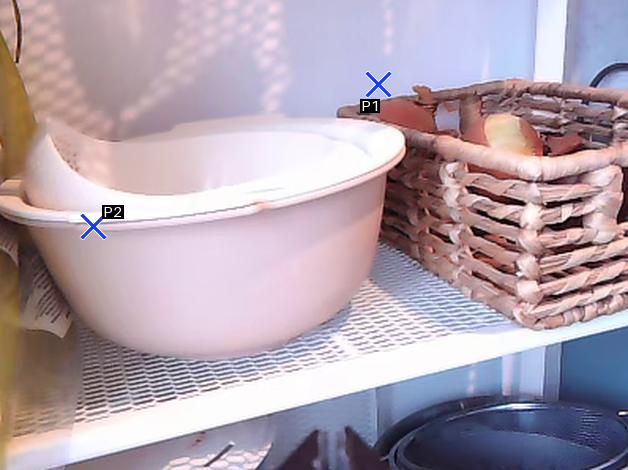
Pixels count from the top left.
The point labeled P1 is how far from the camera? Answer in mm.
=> The point labeled P1 sits 655mm from the camera.
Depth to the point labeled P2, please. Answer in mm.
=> The distance from the camera to the point labeled P2 is 343mm.
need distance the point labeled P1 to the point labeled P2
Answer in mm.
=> The point labeled P1 and the point labeled P2 are 375mm apart.
